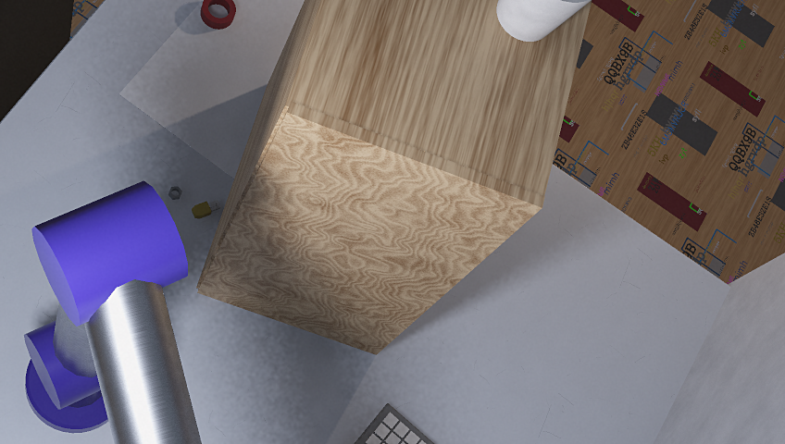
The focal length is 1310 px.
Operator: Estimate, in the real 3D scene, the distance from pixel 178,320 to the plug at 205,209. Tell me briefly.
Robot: Around 16 cm, point to point.
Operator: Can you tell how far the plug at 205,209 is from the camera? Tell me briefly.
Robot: Approximately 179 cm.
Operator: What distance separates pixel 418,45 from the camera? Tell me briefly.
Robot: Estimated at 127 cm.
